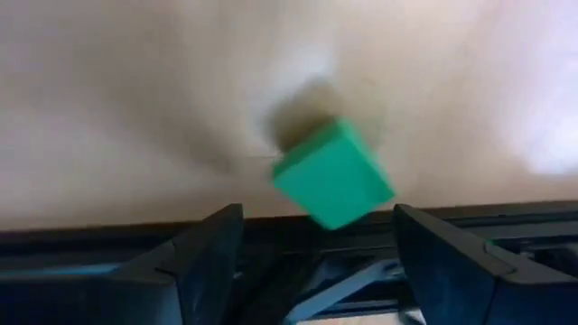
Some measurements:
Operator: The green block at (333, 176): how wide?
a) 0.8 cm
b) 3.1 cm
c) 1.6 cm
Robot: b
